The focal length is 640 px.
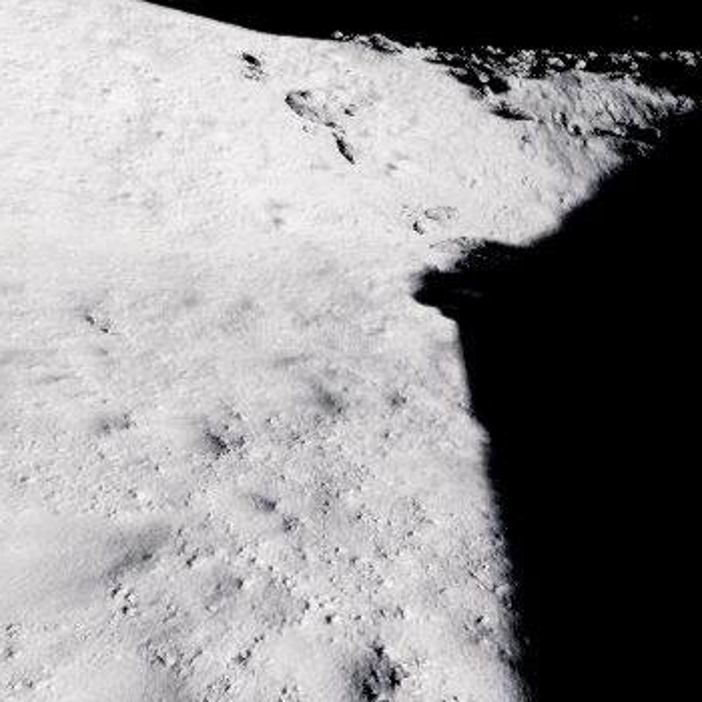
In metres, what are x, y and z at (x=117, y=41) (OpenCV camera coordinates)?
(-9.36, -12.54, 25.22)

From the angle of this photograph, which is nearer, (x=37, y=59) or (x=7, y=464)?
(x=7, y=464)

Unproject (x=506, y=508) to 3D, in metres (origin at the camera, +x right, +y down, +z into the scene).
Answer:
(1.63, 1.58, 6.82)

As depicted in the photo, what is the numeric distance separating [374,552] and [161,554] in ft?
5.51

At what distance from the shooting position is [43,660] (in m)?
3.95

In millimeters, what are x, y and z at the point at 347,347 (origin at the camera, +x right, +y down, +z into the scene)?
(-15, -123, 12103)

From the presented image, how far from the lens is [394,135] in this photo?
2853 cm

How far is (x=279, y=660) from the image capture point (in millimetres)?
4231

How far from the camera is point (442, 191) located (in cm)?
2520

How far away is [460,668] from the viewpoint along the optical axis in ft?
14.4

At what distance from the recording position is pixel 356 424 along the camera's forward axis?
8.68m

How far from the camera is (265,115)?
84.7ft

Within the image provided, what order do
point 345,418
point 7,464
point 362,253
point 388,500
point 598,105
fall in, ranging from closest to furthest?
point 7,464 → point 388,500 → point 345,418 → point 362,253 → point 598,105

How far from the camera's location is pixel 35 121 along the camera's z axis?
59.2ft

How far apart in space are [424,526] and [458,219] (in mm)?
18767

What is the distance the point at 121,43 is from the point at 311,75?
9.36 meters

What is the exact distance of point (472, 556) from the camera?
5805 millimetres

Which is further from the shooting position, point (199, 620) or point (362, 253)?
point (362, 253)

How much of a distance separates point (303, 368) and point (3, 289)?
4632 millimetres

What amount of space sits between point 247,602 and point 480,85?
1447 inches

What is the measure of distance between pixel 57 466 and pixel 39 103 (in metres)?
16.5

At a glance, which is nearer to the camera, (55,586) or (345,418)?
(55,586)

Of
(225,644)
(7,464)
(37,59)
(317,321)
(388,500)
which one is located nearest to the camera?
(225,644)
